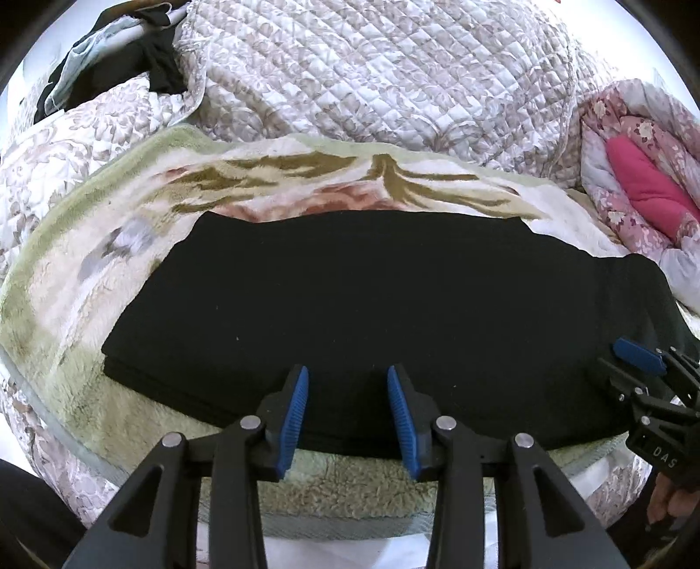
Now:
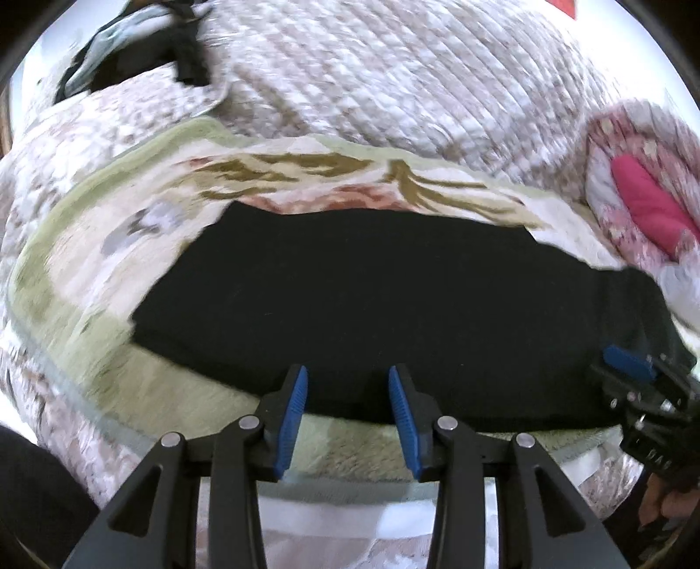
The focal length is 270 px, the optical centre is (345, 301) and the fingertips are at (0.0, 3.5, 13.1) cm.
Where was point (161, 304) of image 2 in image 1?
[135, 330]
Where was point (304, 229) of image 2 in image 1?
[286, 235]
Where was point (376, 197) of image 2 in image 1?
[359, 197]
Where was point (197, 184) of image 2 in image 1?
[171, 197]
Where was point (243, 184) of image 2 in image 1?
[218, 193]
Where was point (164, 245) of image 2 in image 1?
[136, 266]
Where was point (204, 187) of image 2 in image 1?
[178, 200]
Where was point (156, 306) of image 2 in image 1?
[130, 333]
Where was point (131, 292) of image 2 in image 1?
[104, 320]
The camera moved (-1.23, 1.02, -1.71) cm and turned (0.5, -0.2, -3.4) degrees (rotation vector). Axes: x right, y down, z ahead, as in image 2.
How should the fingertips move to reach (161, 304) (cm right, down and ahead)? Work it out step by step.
Match in image 1: (135, 330)
Lens distortion: too large to triangulate
Depth: about 13.9 cm
Right of the camera: about -11.4 cm
Down from the camera: about 0.2 cm
From the fingertips = (right, down, depth) - fingertips = (-11.4, 0.2, 13.9) - (0.0, 3.5, 13.1) = (-11.4, -3.3, 0.8) cm
If I closed now, would that point be between the fingertips? no
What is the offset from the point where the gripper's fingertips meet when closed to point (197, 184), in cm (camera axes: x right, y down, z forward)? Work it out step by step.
Match in image 1: (171, 197)
Lens distortion: too large to triangulate
Depth: about 23.3 cm
Right of the camera: about -15.5 cm
Down from the camera: about -12.3 cm
From the fingertips = (right, down, depth) - fingertips = (-15.5, -12.3, 23.3) - (0.0, 3.5, 13.1) = (-15.5, -15.8, 10.2) cm
If I closed now, would that point be between the fingertips? no
